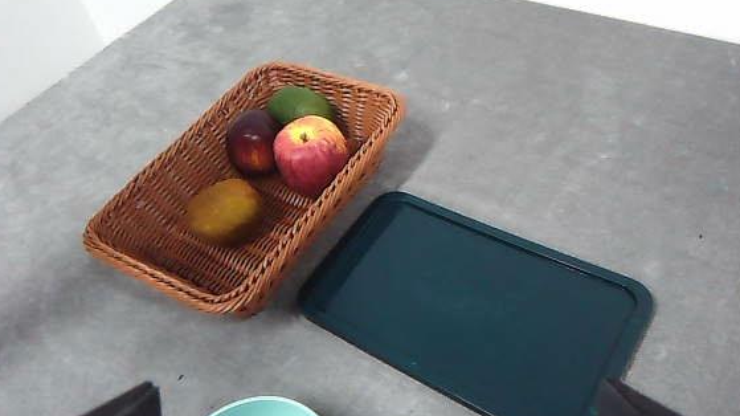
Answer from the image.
Straight-line distance, the red apple at (310, 149) to the wicker basket at (139, 232): 18.5 centimeters.
The span of the red apple at (310, 149) from edge to edge is 6.9 centimeters.
The image puts the red apple at (310, 149) at a depth of 54.8 centimeters.
